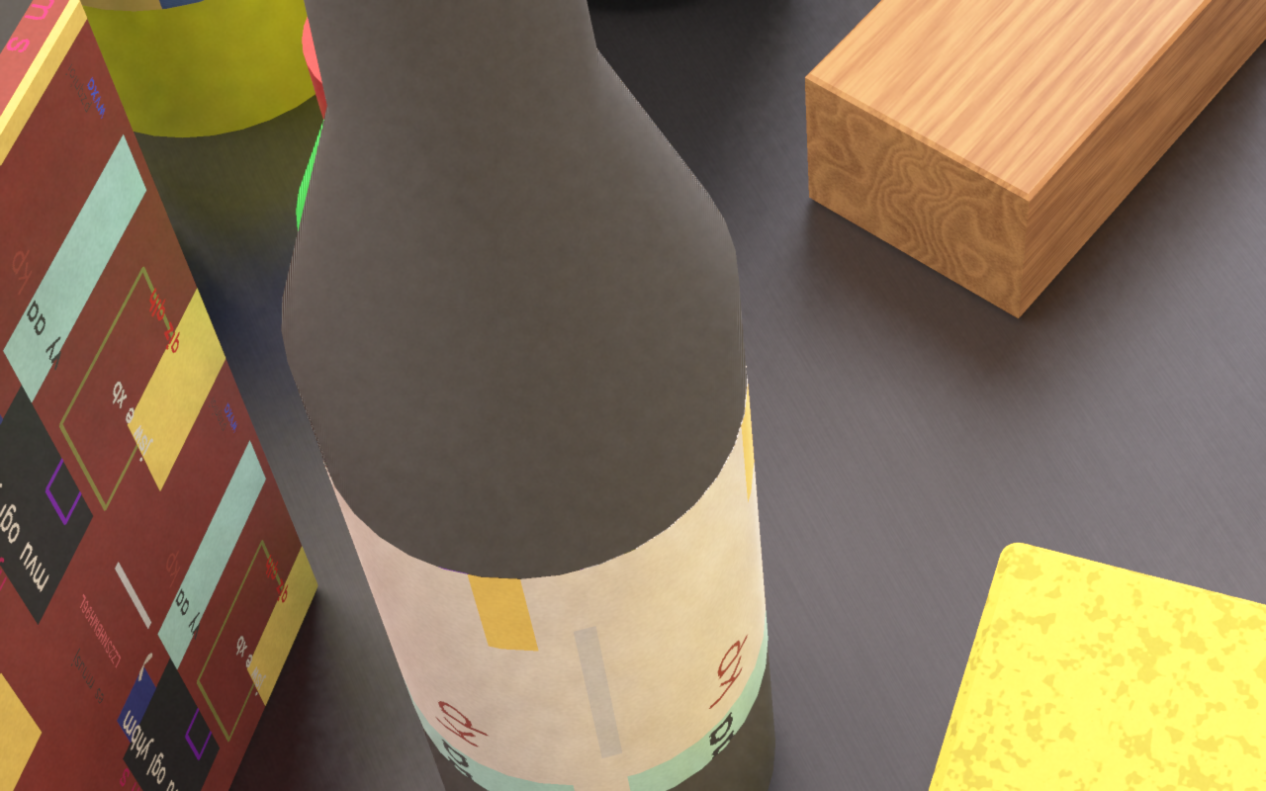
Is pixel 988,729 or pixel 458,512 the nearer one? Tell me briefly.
pixel 458,512
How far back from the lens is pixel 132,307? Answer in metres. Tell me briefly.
About 0.337 meters from the camera.
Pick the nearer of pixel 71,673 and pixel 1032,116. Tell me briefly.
Pixel 71,673, it seems.
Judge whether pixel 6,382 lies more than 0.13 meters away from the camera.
yes
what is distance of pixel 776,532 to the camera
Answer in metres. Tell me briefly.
Depth: 0.435 meters.
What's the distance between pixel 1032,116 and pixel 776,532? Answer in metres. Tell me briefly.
The distance is about 0.093 meters.
